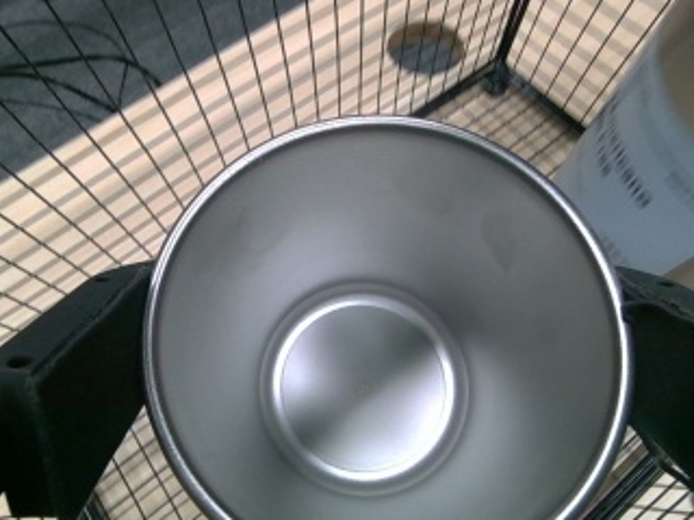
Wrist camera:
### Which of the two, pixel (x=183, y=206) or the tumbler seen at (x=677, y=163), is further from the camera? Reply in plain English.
It would be pixel (x=183, y=206).

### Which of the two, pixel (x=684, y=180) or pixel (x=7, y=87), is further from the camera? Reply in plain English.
It would be pixel (x=7, y=87).

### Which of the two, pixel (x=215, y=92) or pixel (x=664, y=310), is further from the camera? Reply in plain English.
It would be pixel (x=215, y=92).

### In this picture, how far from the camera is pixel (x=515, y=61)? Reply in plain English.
Its depth is about 11.9in.

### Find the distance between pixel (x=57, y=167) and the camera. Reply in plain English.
10.7in from the camera.

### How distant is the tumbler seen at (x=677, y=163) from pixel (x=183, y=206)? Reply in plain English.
About 8.9in apart.

